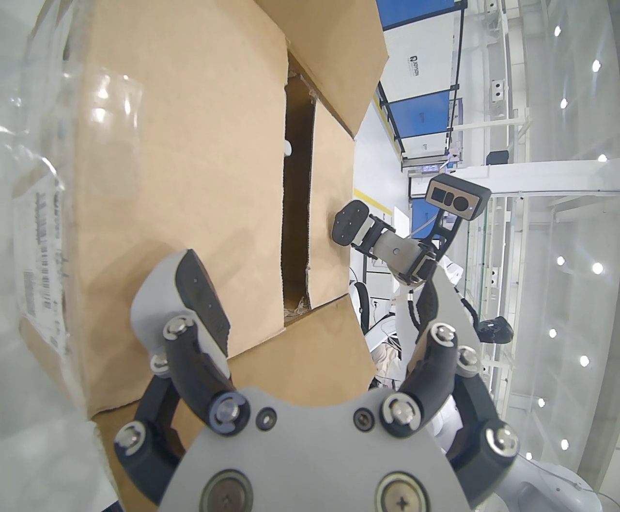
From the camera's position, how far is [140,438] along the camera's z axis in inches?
2.36

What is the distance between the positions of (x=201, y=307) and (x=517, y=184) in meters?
5.68

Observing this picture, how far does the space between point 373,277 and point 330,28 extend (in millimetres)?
2999

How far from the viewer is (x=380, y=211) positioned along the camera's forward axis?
3.83m

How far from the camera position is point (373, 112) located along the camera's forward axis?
10.408 ft

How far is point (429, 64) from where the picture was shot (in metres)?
2.52

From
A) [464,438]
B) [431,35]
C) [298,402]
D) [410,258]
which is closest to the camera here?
[464,438]

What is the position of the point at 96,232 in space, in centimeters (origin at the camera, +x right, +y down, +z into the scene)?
(-8.5, -0.9, 8.5)

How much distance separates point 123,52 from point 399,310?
0.38 meters

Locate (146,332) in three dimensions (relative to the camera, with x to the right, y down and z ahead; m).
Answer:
(-0.060, 0.027, 0.079)

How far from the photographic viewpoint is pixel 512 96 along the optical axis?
419.0 centimetres

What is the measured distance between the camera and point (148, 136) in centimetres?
9.5

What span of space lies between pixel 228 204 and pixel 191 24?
9.1 centimetres

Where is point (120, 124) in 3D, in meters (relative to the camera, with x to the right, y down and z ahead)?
(-0.078, -0.052, 0.086)

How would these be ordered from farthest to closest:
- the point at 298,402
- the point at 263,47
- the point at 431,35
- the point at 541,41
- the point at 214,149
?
the point at 541,41
the point at 431,35
the point at 298,402
the point at 263,47
the point at 214,149

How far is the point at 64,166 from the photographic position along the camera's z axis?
7.5cm

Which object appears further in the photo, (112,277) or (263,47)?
(263,47)

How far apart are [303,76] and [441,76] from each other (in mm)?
3510

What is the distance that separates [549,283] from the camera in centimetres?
464.4

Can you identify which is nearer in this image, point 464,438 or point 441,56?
point 464,438

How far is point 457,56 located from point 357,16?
3.23 m

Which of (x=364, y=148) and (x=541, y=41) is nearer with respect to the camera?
(x=364, y=148)

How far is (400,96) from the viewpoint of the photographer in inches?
122.71
